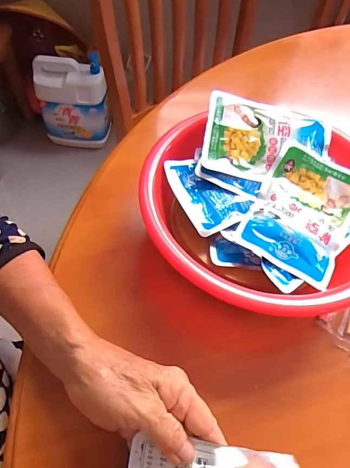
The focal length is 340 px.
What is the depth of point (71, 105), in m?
1.297
